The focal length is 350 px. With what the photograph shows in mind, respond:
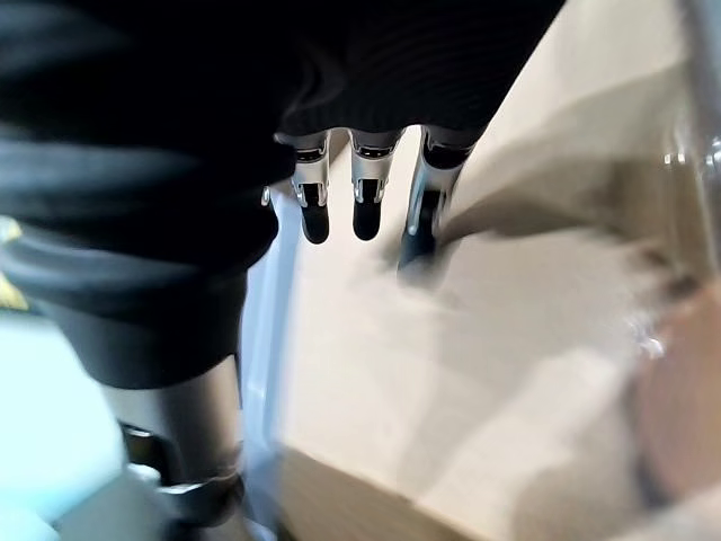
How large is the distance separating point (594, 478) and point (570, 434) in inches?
0.70

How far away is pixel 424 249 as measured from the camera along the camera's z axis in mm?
170

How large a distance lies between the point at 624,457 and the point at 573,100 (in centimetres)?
14.8

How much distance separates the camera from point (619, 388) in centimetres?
14.0

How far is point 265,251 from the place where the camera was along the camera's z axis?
0.069m

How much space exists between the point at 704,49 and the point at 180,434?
0.214 m

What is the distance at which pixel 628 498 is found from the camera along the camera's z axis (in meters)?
0.136

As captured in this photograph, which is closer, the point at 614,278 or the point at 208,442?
the point at 208,442

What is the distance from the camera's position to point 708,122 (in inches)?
4.97

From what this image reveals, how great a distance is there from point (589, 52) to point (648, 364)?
0.131m

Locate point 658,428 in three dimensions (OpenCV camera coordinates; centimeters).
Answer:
(11.7, 5.3, 13.2)

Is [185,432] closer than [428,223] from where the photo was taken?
Yes

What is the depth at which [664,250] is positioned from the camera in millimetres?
134

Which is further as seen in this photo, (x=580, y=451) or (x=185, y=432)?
(x=580, y=451)

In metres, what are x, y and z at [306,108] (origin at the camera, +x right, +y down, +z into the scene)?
(-0.008, -0.037, 0.073)

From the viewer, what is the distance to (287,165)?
0.213ft

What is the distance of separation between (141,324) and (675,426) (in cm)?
17.6

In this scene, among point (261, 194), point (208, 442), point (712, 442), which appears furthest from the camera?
point (712, 442)

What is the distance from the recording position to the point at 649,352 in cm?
13.5

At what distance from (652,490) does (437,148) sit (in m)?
0.149

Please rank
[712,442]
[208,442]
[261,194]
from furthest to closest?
[712,442]
[208,442]
[261,194]

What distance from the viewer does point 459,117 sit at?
3.25 inches

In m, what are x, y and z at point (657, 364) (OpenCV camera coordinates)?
(0.118, 0.029, 0.133)
